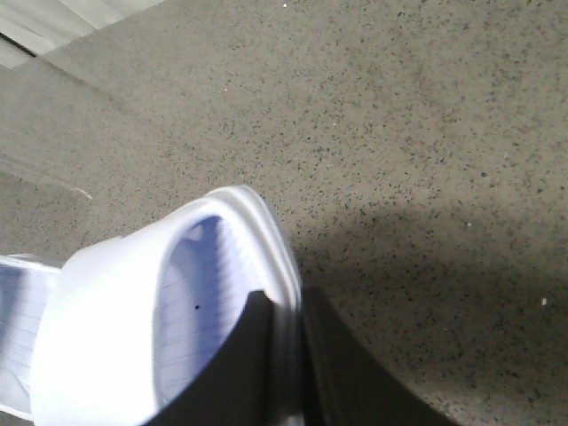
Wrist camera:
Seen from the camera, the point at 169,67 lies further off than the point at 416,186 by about 24.6 centimeters.
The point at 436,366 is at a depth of 24.1 centimeters.
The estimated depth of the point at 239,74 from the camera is 44.5 centimeters.
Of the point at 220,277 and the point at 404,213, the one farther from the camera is the point at 404,213.
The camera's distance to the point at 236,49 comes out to 46.3 centimeters.
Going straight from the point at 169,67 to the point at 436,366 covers 44.9 centimeters.
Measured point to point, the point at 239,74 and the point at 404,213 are 24.6 centimeters apart.
